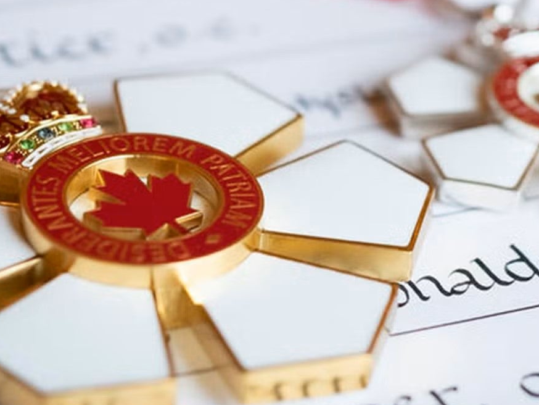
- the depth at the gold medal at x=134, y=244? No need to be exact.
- 0.20 m
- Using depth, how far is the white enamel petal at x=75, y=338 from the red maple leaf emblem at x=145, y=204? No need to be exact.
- 0.02 m
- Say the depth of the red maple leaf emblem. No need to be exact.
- 0.21 m
